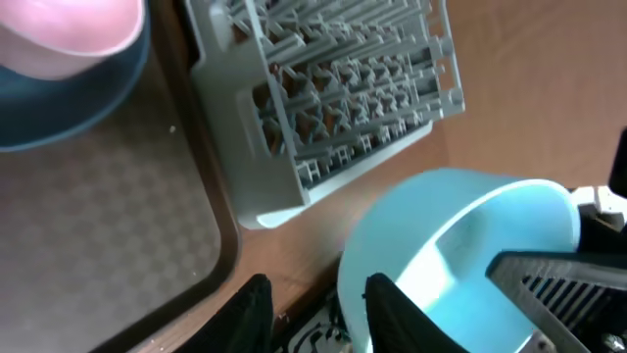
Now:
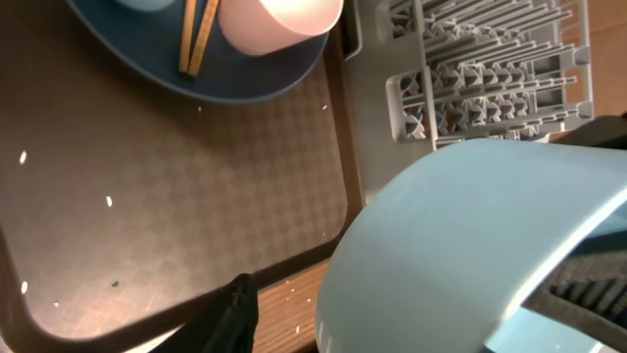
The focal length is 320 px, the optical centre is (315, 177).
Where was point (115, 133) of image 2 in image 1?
out of view
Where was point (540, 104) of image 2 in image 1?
[420, 93]
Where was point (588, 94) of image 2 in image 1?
[456, 81]
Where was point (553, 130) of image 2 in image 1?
[434, 117]
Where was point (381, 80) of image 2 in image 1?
[230, 96]
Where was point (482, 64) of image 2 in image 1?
[358, 60]
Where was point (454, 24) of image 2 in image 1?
[320, 22]
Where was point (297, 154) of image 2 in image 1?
[142, 190]
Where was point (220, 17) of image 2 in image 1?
out of view
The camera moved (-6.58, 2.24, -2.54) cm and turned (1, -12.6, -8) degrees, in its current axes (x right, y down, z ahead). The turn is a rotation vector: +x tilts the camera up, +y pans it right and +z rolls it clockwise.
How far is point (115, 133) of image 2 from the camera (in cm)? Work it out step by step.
In image 1: out of view, so can't triangulate
Depth ≈ 22.4 cm
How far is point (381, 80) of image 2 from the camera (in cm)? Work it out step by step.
In image 1: (230, 96)
Lens distortion: small
Corrected for the turn = (230, 96) rotated by (-1, 12.6, 8) degrees = (313, 98)
Parallax in x = 313 - 381 = -68 px
Pixels from centre = 313 - 315 = -2 px
Depth = (focal length · move right - pixels from centre · move ahead) / parallax = (320 · (-6.58) - (-2) · (-2.54)) / (-68) = (-2105.6 - 5.08) / (-68) = -2110.68 / (-68) = 31.0 cm
